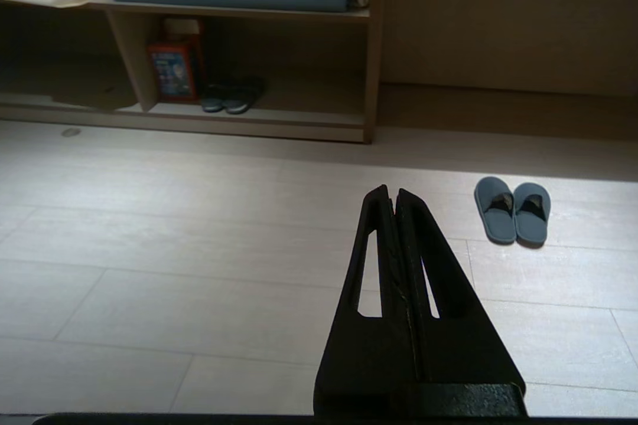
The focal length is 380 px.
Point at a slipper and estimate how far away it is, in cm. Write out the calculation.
Pixel: (494, 199)
Endpoints: (481, 215), (513, 205)
Span in the image = √((513 - 481)² + (215 - 205)²) = 34 px
True span ≈ 9.7 cm
Depth = focal length × true span / span in the image = 380 × 9.7 / 34 = 108.4 cm
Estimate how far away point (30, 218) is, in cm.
104.6
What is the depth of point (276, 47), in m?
1.66
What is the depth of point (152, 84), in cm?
137.4
